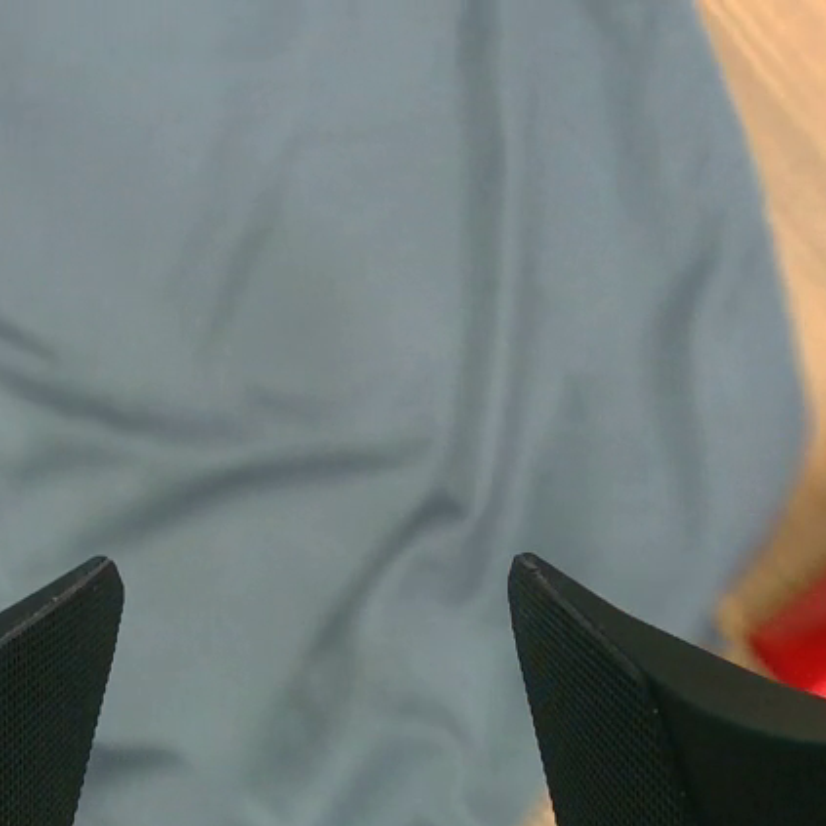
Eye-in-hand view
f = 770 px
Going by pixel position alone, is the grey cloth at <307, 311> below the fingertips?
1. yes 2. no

2. no

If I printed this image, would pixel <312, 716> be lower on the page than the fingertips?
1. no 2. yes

2. yes

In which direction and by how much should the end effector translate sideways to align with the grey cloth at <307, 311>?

0.5 cm left.

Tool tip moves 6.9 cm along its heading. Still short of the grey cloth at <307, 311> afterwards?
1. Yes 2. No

1. Yes

